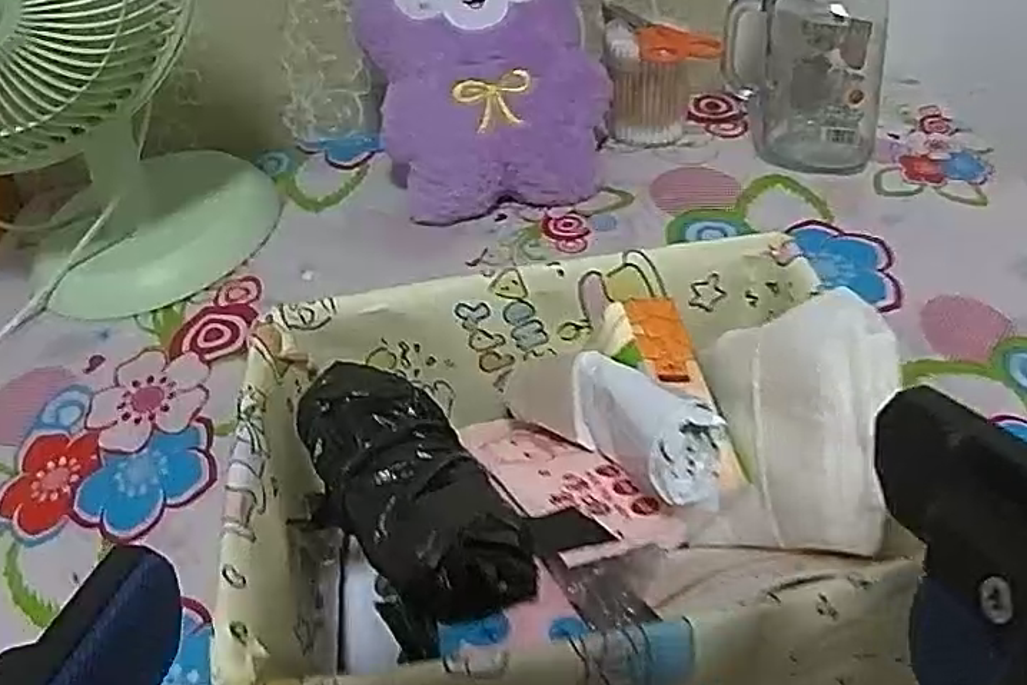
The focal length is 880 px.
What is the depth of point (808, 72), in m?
0.501
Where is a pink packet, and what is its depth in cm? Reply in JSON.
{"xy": [602, 484], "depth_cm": 26.1}
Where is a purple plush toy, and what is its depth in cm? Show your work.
Position in the image: (481, 47)
Edges: (371, 70), (579, 17)
Apparent size = √((579 - 371)² + (70 - 17)²) = 215 px
Real size ≈ 12.8 cm
Distance = focal length × real size / apparent size = 880 × 12.8 / 215 = 52.4 cm
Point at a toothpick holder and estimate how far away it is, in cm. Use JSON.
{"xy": [652, 90], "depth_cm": 55.7}
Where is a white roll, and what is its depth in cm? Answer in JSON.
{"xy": [660, 434], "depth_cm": 23.0}
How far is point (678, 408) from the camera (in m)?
0.230
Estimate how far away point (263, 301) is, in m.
0.474
